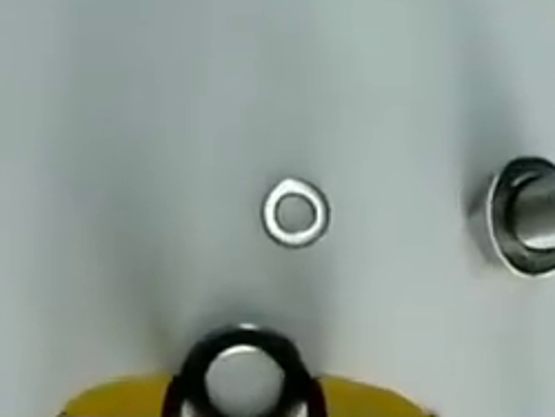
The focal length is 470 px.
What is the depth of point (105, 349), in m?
0.123
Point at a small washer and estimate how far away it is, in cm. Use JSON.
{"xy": [289, 189], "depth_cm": 13.1}
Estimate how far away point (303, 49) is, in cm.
13.9
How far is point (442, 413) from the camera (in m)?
0.116
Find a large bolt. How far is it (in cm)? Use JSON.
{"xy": [542, 209], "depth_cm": 9.6}
